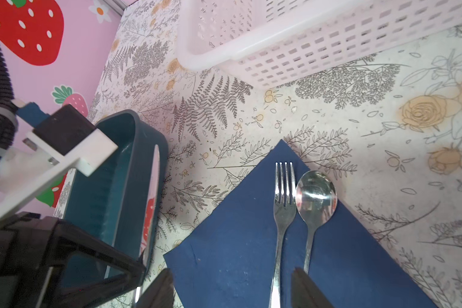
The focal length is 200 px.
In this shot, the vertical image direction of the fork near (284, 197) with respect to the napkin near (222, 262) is up.
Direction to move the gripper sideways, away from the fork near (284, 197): left.
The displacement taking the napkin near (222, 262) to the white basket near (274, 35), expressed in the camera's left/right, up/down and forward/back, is 38 mm right, 177 mm up and 93 mm back.
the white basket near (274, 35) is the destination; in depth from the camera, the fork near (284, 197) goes closer
